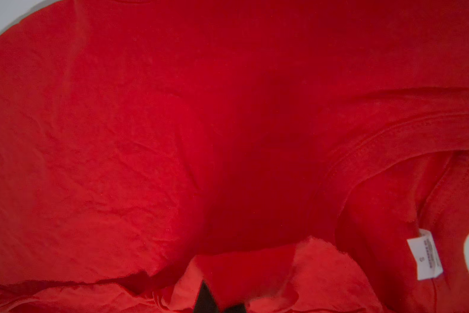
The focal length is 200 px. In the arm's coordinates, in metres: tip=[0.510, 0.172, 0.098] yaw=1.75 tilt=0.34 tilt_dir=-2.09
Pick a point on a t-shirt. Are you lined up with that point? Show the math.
T-shirt: pixel (162, 129)
Where the gripper would land: (242, 204)
Gap right in the picture ≈ -0.072 m
Gap up in the picture ≈ 0.058 m
Picture right, in the arm's axes = (cos(yaw), sin(yaw)) = (cos(1.75), sin(1.75)) = (-0.178, 0.984)
Picture up, in the arm's axes = (-sin(yaw), cos(yaw)) = (-0.984, -0.178)
Move = gap right * picture right + gap up * picture up = -0.072 * (-0.178, 0.984) + 0.058 * (-0.984, -0.178) = (-0.044, -0.081) m
Target = tip + move = (0.510, 0.172) + (-0.044, -0.081) = (0.466, 0.091) m
Length of the move = sqrt((-0.044)^2 + (-0.081)^2) = 0.092 m
Lined up (within 0.02 m)? 0.092 >= 0.02, so no
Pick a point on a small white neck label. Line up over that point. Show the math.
Small white neck label: pixel (422, 246)
Where the gripper would land: (242, 204)
Gap right in the picture ≈ 0.124 m
Gap up in the picture ≈ -0.008 m
Picture right, in the arm's axes = (cos(yaw), sin(yaw)) = (cos(1.75), sin(1.75)) = (-0.178, 0.984)
Picture up, in the arm's axes = (-sin(yaw), cos(yaw)) = (-0.984, -0.178)
Move = gap right * picture right + gap up * picture up = 0.124 * (-0.178, 0.984) + (-0.008) * (-0.984, -0.178) = (-0.014, 0.123) m
Target = tip + move = (0.510, 0.172) + (-0.014, 0.123) = (0.496, 0.295) m
Length of the move = sqrt((-0.014)^2 + 0.123^2) = 0.124 m
Lined up already (within 0.02 m)? 0.124 >= 0.02, so no
